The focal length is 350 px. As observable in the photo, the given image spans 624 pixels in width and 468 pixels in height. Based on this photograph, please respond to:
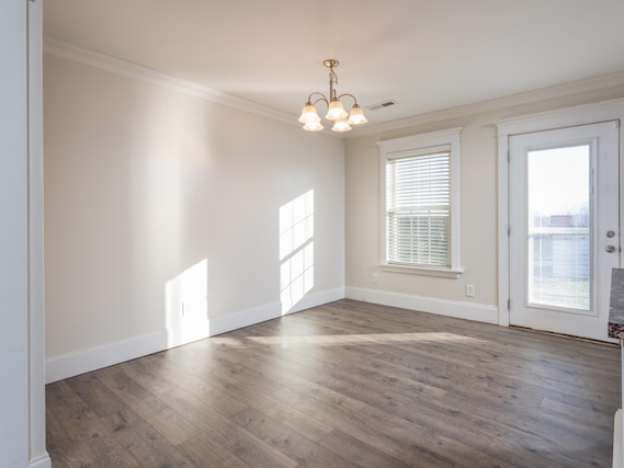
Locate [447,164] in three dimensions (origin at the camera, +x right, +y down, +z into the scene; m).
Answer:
(1.69, -0.86, 4.27)

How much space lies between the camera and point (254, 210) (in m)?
4.05

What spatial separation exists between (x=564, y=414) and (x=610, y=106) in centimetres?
283

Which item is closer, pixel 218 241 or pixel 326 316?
pixel 218 241

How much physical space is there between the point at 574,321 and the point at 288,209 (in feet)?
10.9

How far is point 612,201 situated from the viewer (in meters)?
3.18

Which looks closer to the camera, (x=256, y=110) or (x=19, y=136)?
(x=19, y=136)

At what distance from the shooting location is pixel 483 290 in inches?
158

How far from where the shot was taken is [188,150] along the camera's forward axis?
3.43 meters

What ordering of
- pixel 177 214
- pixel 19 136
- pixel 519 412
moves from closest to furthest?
pixel 19 136 < pixel 519 412 < pixel 177 214

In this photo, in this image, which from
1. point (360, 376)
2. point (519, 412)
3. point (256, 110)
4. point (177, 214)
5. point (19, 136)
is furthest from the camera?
point (256, 110)

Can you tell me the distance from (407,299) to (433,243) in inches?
32.7

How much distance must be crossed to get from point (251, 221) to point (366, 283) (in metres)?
2.05

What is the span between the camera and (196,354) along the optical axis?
3147 mm

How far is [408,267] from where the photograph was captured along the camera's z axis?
4.65 meters

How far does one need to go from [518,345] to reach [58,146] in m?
4.22

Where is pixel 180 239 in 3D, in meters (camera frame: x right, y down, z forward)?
(-1.26, 0.05, 3.37)

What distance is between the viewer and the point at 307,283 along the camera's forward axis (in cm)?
476

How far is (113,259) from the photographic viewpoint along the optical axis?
9.68 ft

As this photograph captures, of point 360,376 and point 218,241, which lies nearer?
point 360,376

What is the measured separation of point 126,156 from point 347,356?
8.40 feet

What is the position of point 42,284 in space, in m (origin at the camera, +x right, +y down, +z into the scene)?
(-1.20, 0.22, 1.59)

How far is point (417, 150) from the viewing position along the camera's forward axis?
14.8 ft
